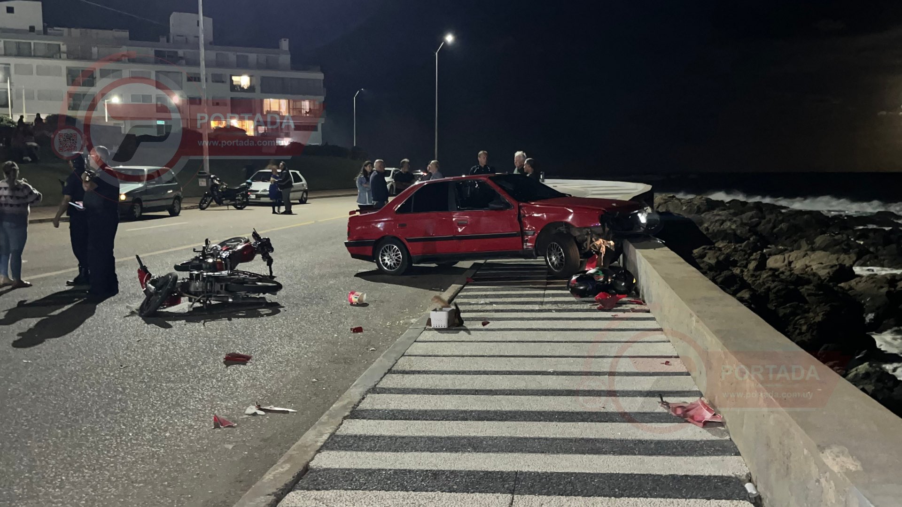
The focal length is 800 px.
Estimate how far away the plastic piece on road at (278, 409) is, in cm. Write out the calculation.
Edge pixels: (255, 404), (296, 412)
Physical span: about 30.0 cm
Span in the image = sqrt((296 - 255)^2 + (412 - 404)^2) = 42 px
Distance from the camera = focal length * physical span / span in the image = 800 * 30.0 / 42 = 571.4 cm
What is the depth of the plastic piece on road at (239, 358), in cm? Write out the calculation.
Edge pixels: (223, 359), (251, 357)
Physical span: about 25.7 cm
Span in the image = sqrt((251 - 223)^2 + (359 - 357)^2) = 28 px
Distance from the camera = focal length * physical span / span in the image = 800 * 25.7 / 28 = 734.3 cm
